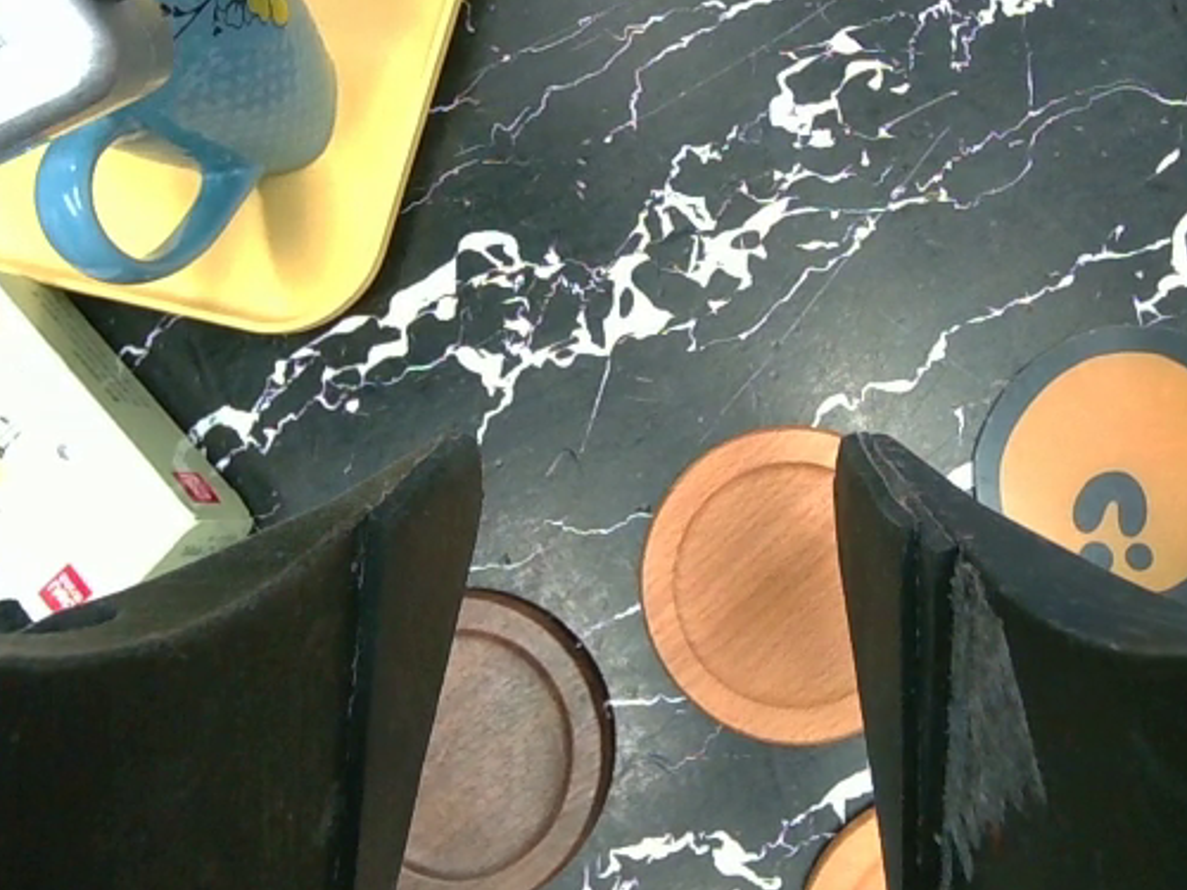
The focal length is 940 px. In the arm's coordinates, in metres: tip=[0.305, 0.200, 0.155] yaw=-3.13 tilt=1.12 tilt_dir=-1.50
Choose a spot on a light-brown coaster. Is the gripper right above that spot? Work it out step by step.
Light-brown coaster: pixel (851, 850)
Where the gripper would land: (719, 504)
Gap right in the image ≈ 0.035 m
Gap up in the image ≈ -0.094 m
Image right, in the arm's axes = (cos(yaw), sin(yaw)) = (cos(-3.13), sin(-3.13)) = (-1.000, -0.012)
Image up, in the arm's axes = (-sin(yaw), cos(yaw)) = (0.012, -1.000)
Move = gap right × image right + gap up × image up = 0.035 × (-1.000, -0.012) + (-0.094) × (0.012, -1.000) = (-0.036, 0.094) m
New position = tip + move = (0.305, 0.200) + (-0.036, 0.094) = (0.269, 0.294) m
Length of the move = √((-0.036)² + 0.094²) = 0.101 m
Lined up (within 0.02 m)? 0.101 ≥ 0.02, so no
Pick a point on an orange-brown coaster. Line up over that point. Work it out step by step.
Orange-brown coaster: pixel (744, 613)
Where the gripper would land: (719, 504)
Gap right in the image ≈ 0.007 m
Gap up in the image ≈ -0.031 m
Image right, in the arm's axes = (cos(yaw), sin(yaw)) = (cos(-3.13), sin(-3.13)) = (-1.000, -0.012)
Image up, in the arm's axes = (-sin(yaw), cos(yaw)) = (0.012, -1.000)
Move = gap right × image right + gap up × image up = 0.007 × (-1.000, -0.012) + (-0.031) × (0.012, -1.000) = (-0.007, 0.031) m
New position = tip + move = (0.305, 0.200) + (-0.007, 0.031) = (0.298, 0.231) m
Length of the move = √((-0.007)² + 0.031²) = 0.032 m
Lined up to begin with (within 0.02 m)? 0.032 ≥ 0.02, so no
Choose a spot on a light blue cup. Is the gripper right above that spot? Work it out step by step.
Light blue cup: pixel (243, 110)
Where the gripper would land: (719, 504)
Gap right in the image ≈ -0.131 m
Gap up in the image ≈ 0.108 m
Image right, in the arm's axes = (cos(yaw), sin(yaw)) = (cos(-3.13), sin(-3.13)) = (-1.000, -0.012)
Image up, in the arm's axes = (-sin(yaw), cos(yaw)) = (0.012, -1.000)
Move = gap right × image right + gap up × image up = -0.131 × (-1.000, -0.012) + 0.108 × (0.012, -1.000) = (0.132, -0.106) m
New position = tip + move = (0.305, 0.200) + (0.132, -0.106) = (0.437, 0.094) m
Length of the move = √(0.132² + (-0.106)²) = 0.169 m
Lined up (within 0.02 m)? 0.169 ≥ 0.02, so no
